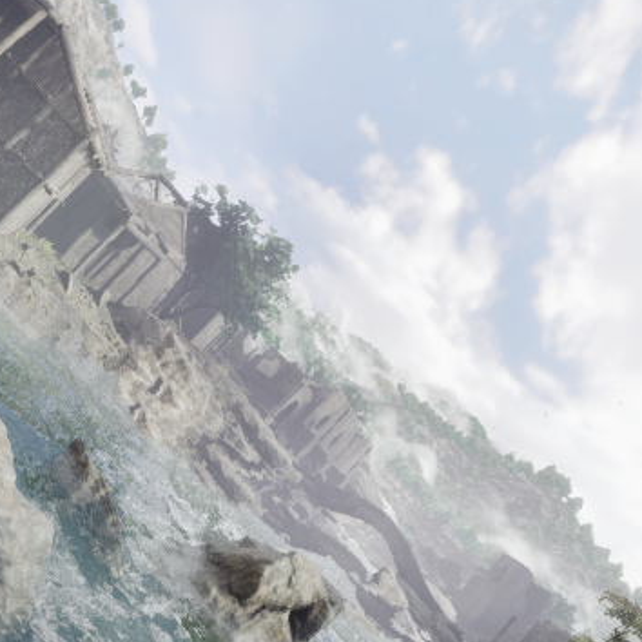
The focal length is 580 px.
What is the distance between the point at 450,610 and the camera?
76.1 metres

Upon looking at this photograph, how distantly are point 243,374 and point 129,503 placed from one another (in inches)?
1996

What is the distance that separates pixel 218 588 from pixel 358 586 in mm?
32056

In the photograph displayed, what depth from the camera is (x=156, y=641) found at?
14553 millimetres

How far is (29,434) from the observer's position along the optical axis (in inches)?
663

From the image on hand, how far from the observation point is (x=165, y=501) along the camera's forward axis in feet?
78.2

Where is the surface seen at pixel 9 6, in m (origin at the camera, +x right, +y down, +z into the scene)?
(-14.95, -15.17, 24.47)

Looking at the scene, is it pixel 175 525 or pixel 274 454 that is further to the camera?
pixel 274 454

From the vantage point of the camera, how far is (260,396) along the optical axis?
205 ft

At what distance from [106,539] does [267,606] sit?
4.97 meters

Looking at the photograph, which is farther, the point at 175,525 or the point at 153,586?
the point at 175,525

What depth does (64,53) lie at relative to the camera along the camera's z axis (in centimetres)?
2525

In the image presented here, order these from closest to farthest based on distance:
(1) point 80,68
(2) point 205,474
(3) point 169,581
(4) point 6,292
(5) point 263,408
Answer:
1. (3) point 169,581
2. (4) point 6,292
3. (1) point 80,68
4. (2) point 205,474
5. (5) point 263,408

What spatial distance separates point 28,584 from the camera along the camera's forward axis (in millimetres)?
10416

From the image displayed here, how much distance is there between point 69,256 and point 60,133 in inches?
415

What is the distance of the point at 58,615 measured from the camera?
11556mm

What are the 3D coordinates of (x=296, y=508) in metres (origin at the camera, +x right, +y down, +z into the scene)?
(-2.71, 16.15, 53.06)

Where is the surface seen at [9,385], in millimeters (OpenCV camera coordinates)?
(-10339, 2135, 17983)

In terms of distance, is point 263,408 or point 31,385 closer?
point 31,385

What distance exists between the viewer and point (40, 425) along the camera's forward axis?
58.4ft

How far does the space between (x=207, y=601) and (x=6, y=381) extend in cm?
939

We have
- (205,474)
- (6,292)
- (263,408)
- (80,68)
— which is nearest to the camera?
(6,292)

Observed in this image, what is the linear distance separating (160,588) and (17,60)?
78.3 feet
